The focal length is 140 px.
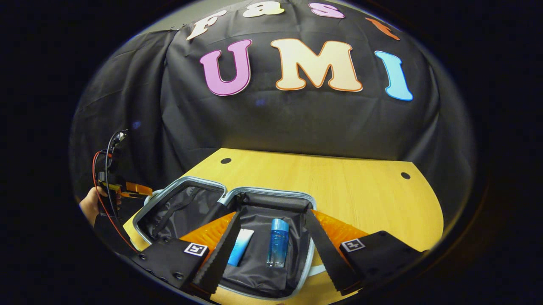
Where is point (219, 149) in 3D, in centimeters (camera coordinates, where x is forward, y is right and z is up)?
(77.9, -31.4, 4.3)

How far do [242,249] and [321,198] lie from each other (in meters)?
0.301

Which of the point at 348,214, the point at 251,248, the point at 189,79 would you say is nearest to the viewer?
the point at 251,248

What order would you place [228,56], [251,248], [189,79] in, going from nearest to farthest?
[251,248], [228,56], [189,79]

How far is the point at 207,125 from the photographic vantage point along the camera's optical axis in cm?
65.8

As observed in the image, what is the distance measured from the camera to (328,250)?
74mm

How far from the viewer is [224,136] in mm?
678

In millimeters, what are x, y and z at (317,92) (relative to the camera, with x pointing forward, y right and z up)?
(483, 194, 298)

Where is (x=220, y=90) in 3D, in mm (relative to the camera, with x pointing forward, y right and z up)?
(533, -237, 346)

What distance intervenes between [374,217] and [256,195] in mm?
380

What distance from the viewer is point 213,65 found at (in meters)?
0.464

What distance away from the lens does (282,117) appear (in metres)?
0.569

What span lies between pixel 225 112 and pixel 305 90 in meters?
0.387

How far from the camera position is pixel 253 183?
1.666ft

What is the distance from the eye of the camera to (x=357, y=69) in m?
0.381

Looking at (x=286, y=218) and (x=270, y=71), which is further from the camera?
(x=270, y=71)

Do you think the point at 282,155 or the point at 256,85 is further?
the point at 282,155

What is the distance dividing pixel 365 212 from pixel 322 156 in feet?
1.287

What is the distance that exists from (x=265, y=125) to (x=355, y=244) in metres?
0.595

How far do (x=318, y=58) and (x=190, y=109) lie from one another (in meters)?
0.706

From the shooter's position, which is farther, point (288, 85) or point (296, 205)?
point (288, 85)

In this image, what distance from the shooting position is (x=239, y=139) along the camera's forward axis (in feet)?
2.199

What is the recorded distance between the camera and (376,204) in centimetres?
32.9
